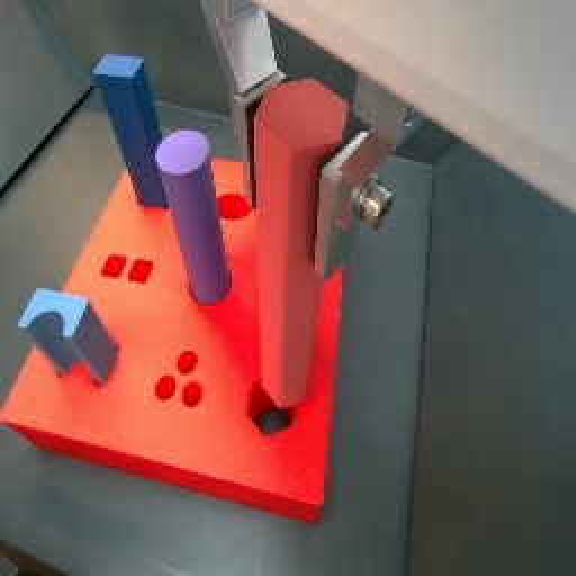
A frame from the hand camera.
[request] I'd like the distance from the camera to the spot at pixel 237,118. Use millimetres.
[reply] Approx. 141 mm.
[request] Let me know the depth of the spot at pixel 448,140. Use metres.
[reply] Approx. 0.406 m.
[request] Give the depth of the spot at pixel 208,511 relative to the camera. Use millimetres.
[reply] Approx. 259 mm.
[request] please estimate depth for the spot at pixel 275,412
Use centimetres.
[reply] Approx. 28.9 cm.
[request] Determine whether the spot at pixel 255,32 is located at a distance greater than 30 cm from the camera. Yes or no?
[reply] No.
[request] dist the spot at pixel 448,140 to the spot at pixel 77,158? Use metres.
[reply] Approx. 0.458 m.
